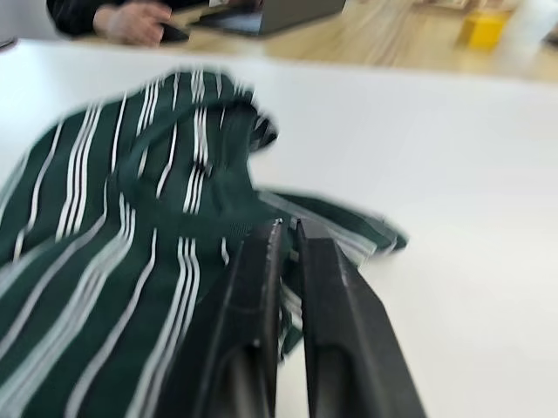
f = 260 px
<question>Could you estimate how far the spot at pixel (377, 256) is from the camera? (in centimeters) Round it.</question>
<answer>14 centimeters</answer>
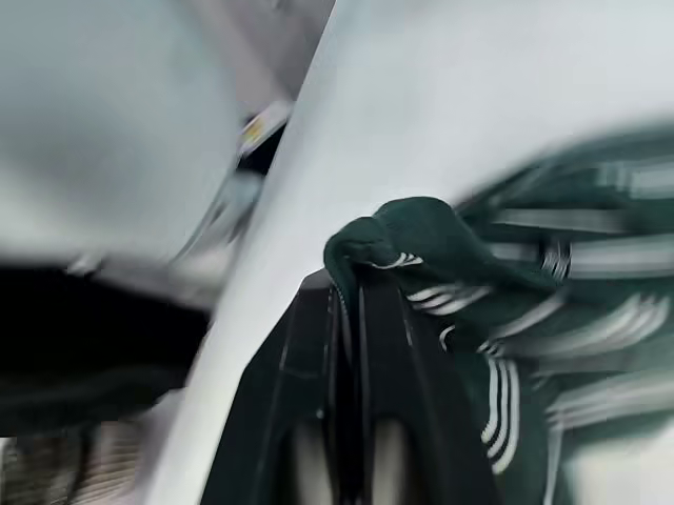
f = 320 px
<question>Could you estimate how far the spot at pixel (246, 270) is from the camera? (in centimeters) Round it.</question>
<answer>25 centimeters</answer>
